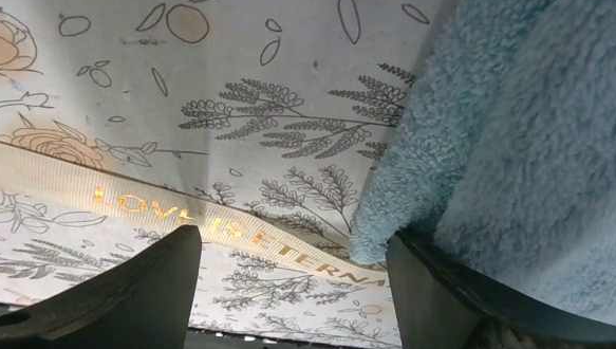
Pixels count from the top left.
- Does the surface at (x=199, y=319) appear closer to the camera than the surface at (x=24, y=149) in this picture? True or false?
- False
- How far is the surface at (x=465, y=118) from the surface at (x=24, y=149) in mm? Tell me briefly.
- ~120 mm
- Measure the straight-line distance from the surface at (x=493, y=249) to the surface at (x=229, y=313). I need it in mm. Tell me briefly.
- Just about 129 mm.
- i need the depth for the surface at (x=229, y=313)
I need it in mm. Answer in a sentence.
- The depth is 205 mm.
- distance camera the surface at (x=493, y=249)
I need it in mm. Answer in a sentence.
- The camera is 116 mm from the surface at (x=493, y=249).
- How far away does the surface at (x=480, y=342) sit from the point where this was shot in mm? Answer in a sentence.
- I'd estimate 75 mm.
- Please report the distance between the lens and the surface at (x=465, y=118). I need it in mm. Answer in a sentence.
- The surface at (x=465, y=118) sits about 106 mm away.
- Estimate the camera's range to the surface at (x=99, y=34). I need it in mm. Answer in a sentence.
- That's 100 mm.
